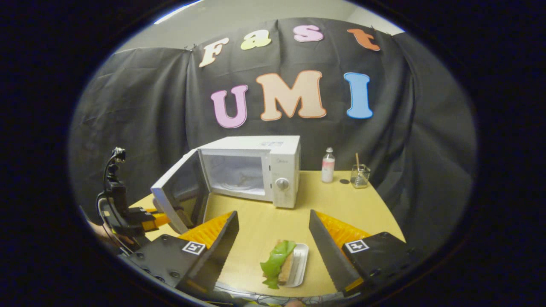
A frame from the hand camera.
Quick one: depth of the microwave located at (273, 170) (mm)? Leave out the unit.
443
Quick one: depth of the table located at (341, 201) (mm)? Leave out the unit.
501
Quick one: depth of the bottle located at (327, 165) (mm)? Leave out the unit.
631
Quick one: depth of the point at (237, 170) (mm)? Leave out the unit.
718
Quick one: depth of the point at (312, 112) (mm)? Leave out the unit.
681
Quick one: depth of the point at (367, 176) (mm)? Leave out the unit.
544
